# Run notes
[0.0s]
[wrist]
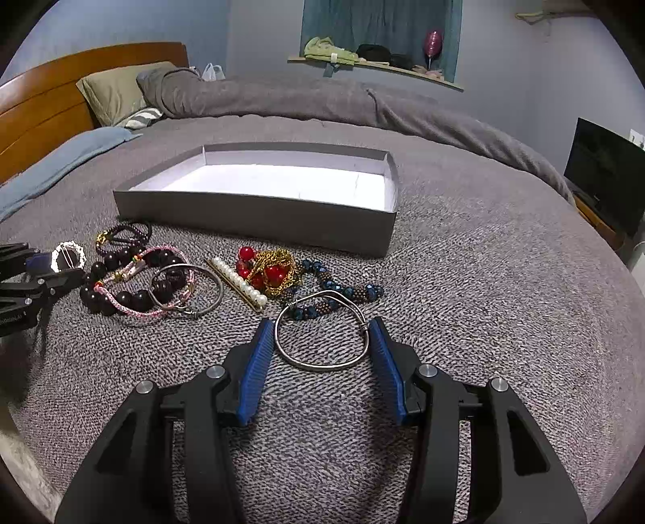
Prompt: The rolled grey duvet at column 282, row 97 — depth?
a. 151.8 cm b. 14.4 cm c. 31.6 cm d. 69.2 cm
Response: d

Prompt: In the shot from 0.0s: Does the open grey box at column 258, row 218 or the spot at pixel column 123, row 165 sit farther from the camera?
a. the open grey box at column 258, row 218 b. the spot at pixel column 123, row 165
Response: b

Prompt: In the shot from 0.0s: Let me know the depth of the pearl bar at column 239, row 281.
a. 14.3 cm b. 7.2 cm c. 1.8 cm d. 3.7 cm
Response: a

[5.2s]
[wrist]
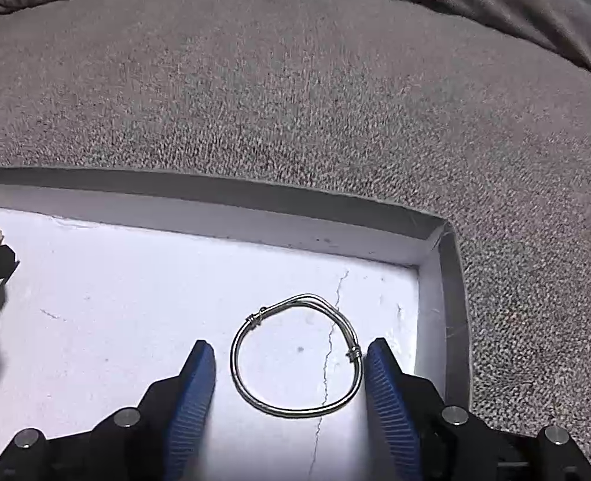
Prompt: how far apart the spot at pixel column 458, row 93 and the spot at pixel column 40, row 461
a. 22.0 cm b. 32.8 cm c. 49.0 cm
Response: b

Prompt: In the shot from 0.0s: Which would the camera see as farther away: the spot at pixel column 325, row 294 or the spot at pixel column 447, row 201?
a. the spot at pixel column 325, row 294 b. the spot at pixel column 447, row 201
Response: b

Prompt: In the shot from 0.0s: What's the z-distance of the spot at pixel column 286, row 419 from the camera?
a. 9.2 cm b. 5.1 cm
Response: a

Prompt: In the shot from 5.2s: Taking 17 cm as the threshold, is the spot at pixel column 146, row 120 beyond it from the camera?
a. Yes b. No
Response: a

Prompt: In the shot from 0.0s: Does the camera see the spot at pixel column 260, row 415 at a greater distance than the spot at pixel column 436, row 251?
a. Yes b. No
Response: b

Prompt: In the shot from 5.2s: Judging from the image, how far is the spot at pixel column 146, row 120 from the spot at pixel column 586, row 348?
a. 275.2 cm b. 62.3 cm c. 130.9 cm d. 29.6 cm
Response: d

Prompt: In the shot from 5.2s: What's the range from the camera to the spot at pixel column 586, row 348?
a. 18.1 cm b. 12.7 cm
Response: b

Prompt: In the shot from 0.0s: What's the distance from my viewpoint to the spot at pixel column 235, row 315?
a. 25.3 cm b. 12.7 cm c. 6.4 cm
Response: b

